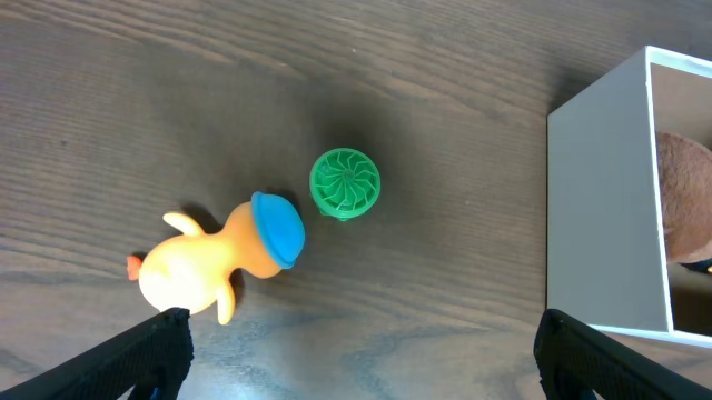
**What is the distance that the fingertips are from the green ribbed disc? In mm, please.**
171 mm

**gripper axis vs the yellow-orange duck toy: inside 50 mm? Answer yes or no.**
no

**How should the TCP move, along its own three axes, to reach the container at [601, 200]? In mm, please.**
170 mm to the right / 38 mm down / 154 mm forward

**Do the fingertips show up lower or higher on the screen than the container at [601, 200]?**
lower

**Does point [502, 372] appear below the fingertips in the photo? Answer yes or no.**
yes

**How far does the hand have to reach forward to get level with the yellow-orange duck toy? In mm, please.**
111 mm

